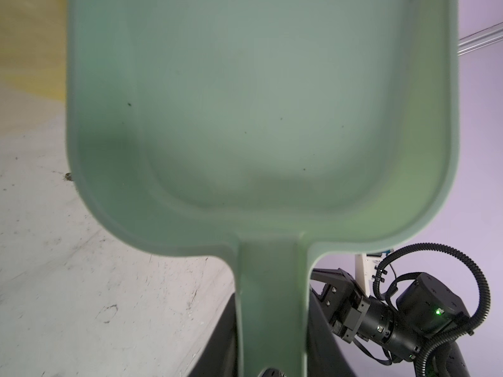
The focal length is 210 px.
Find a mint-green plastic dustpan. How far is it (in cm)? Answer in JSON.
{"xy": [263, 119], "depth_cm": 9.9}
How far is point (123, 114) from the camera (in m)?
0.092
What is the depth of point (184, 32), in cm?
9.5
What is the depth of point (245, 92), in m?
0.098
